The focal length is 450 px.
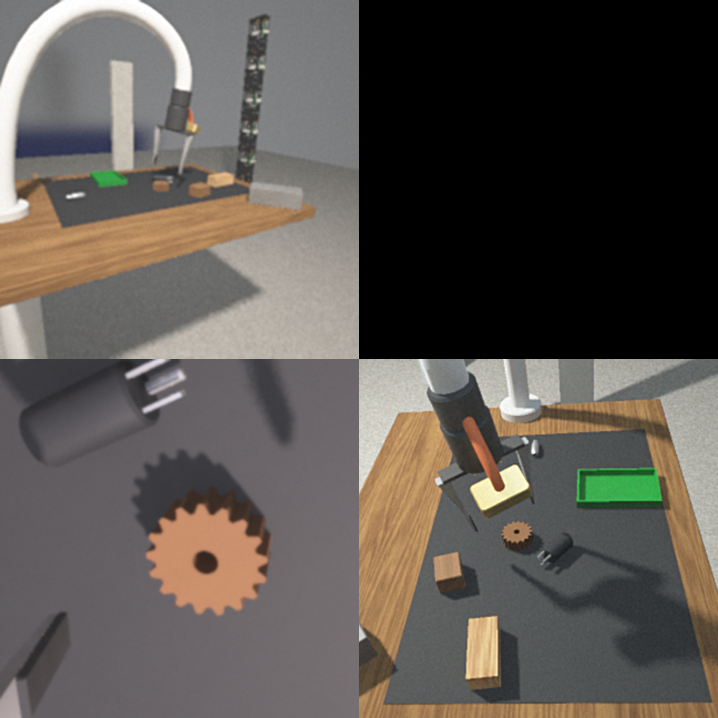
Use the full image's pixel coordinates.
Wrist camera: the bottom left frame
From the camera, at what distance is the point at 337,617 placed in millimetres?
191

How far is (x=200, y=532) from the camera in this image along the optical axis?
6.59 inches

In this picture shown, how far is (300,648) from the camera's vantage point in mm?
203

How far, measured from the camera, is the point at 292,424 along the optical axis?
16.0 cm

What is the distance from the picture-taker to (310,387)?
15.3 cm

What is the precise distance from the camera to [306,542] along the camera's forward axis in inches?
7.07
